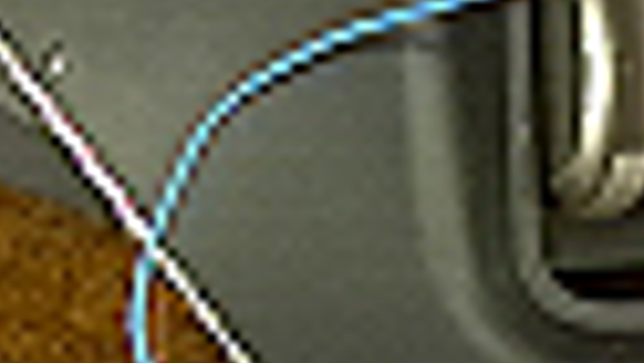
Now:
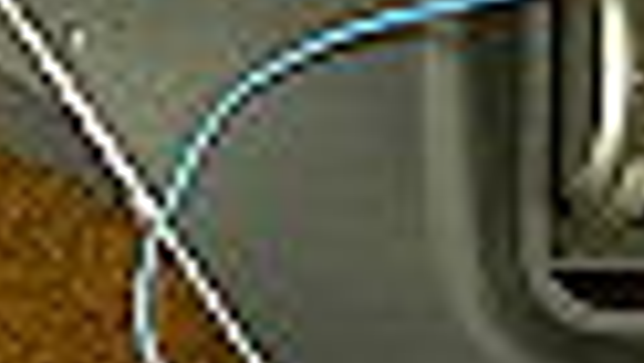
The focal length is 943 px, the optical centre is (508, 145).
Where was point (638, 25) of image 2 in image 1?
[617, 18]
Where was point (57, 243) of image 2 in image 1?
[49, 270]
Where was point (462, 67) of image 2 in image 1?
[445, 68]
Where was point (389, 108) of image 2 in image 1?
[374, 115]
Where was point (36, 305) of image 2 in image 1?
[35, 333]
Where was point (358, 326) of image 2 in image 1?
[355, 334]
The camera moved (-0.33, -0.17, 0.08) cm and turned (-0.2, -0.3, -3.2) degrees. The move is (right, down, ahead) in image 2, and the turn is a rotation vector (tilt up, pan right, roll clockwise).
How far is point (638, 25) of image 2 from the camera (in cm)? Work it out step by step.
Match in image 1: (617, 18)
Lens distortion: small
Corrected for the turn = (617, 18) rotated by (0.2, 0.3, 3.2) degrees = (629, 21)
Shift in x = 629 - 638 = -9 px, too small to triangulate
Depth by eye ≈ 33.6 cm
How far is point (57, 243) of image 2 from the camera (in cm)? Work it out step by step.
Match in image 1: (49, 270)
Lens distortion: small
Corrected for the turn = (49, 270) rotated by (0.2, 0.3, 3.2) degrees = (49, 241)
Shift in x = 49 - 57 = -8 px, too small to triangulate
Depth by eye ≈ 65.3 cm
